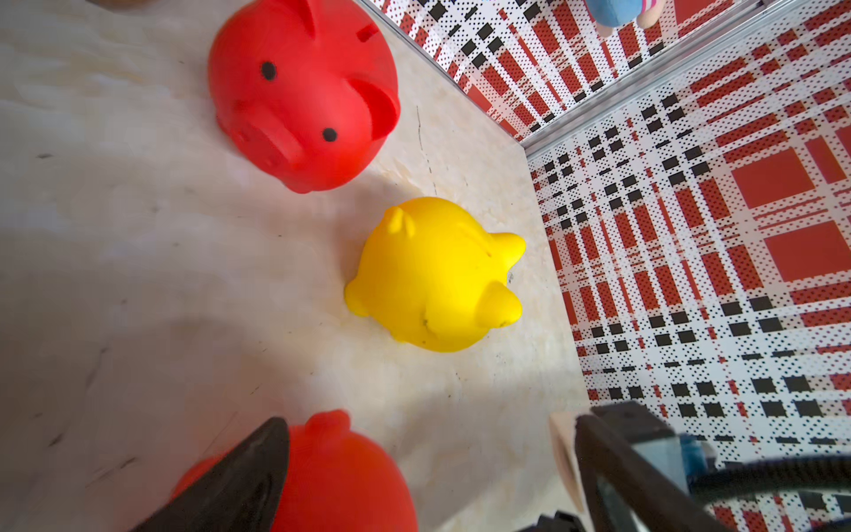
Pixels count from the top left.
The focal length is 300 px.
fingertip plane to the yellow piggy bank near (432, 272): 10.5 centimetres
